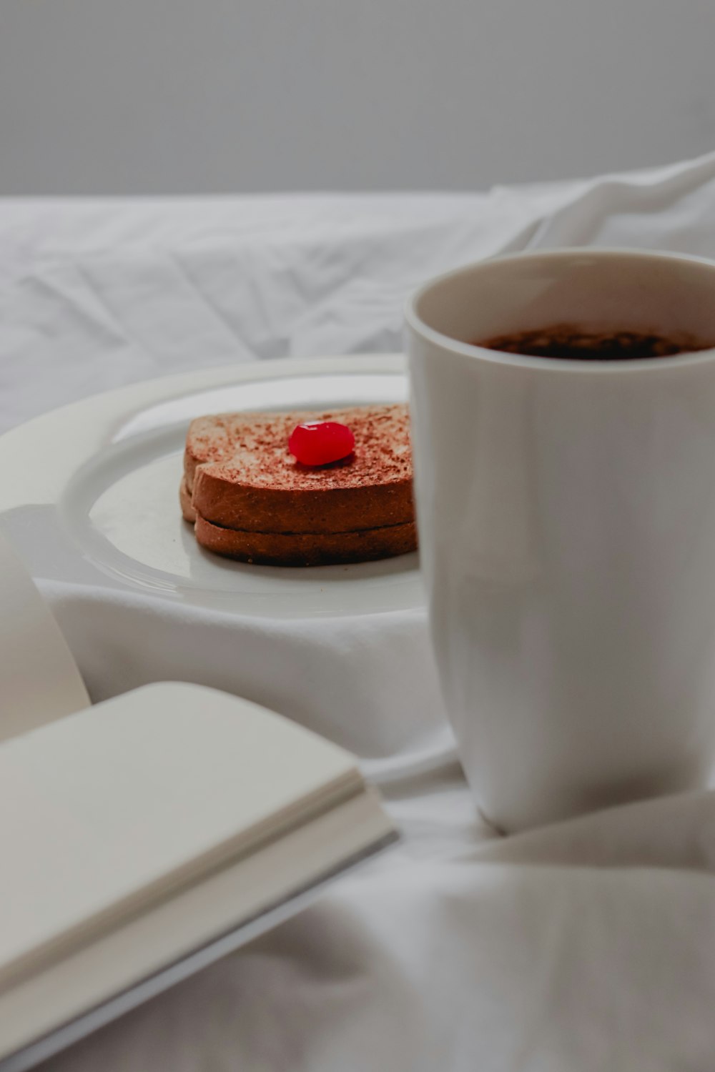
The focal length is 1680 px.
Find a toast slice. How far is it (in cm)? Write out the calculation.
Location: (296, 493)
Opposite edges: (182, 484), (412, 491)
Span in pixels = √((412 − 182)² + (491 − 484)²) = 230 px
True span ≈ 7.5 cm
Distance from the camera = focal length × true span ÷ span in pixels = 1680 × 7.5 ÷ 230 = 54.8 cm
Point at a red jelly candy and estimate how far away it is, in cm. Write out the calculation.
Location: (321, 442)
Opposite edges: (289, 444), (354, 439)
Span in pixels = √((354 − 289)² + (444 − 439)²) = 65 px
True span ≈ 2.2 cm
Distance from the camera = focal length × true span ÷ span in pixels = 1680 × 2.2 ÷ 65 = 56.9 cm
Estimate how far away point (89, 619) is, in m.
0.485
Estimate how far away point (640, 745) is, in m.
0.415
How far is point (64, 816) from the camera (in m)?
0.390
